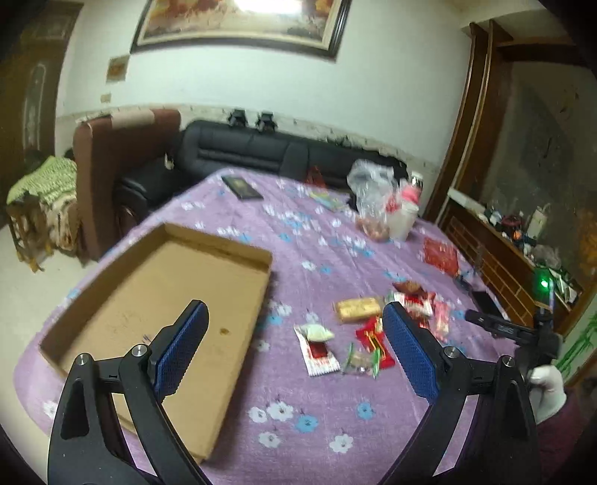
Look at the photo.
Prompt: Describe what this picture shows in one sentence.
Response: Two black gripper fingers with blue pads reach over a table with a purple floral cloth, which holds a shallow cardboard box, scattered packaged items and a plastic bag, with a black sofa behind it.

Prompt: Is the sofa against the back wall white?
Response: No, the sofa against the back wall is black.

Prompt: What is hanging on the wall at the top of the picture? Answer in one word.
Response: Painting

Prompt: Where along the depth axis is the surface at (280,248), counting from the camera, in m?
Response: 0.445 m

